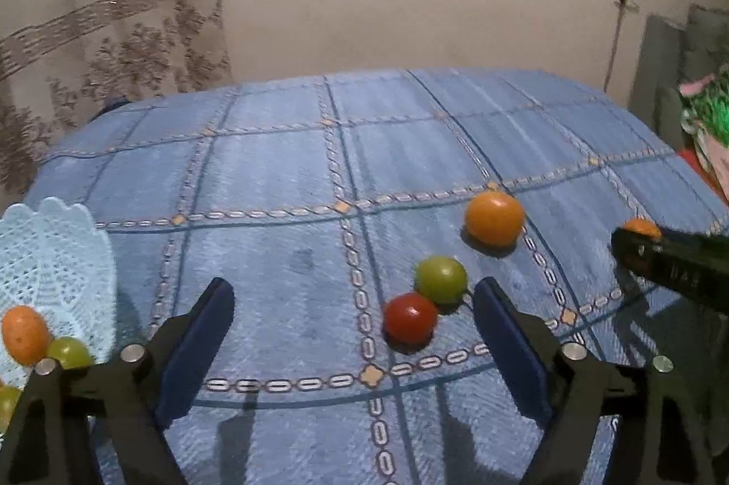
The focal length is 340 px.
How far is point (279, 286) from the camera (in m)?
0.202
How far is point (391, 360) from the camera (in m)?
0.164
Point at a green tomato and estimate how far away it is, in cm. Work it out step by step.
Pixel: (442, 279)
Edges: (440, 304), (443, 256)
Size in pixels = √((443 - 440)² + (304 - 256)²) = 48 px
Real size ≈ 2.7 cm
Depth = focal length · real size / size in pixels = 340 · 2.7 / 48 = 19.1 cm
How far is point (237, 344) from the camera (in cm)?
16.8
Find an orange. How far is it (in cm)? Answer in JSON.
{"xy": [495, 216], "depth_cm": 20.7}
